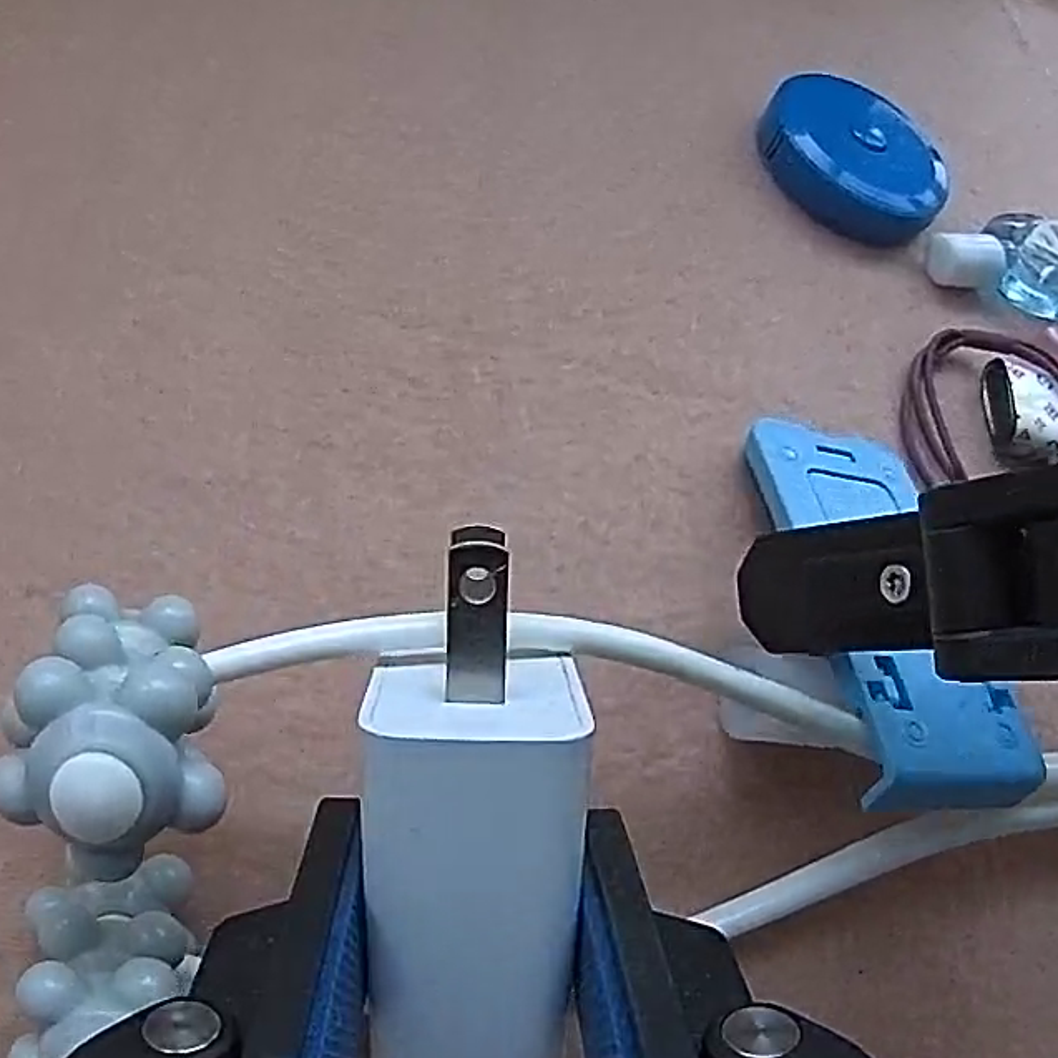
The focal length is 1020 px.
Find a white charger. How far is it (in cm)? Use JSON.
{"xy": [477, 753], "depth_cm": 9.9}
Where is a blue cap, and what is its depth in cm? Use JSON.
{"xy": [837, 146], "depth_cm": 21.3}
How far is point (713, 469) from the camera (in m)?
0.18
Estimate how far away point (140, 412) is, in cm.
16.1
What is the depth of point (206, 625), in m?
0.15
